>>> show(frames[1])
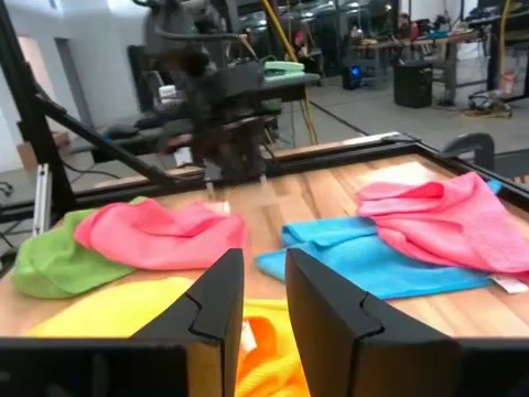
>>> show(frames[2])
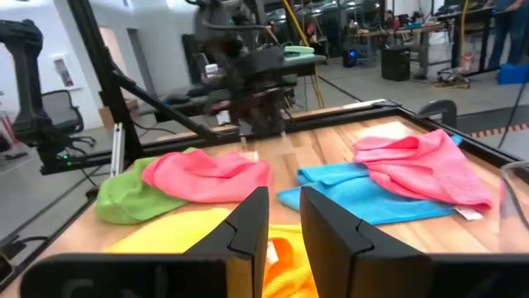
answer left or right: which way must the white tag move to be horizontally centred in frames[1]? left
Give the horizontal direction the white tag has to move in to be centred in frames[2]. left
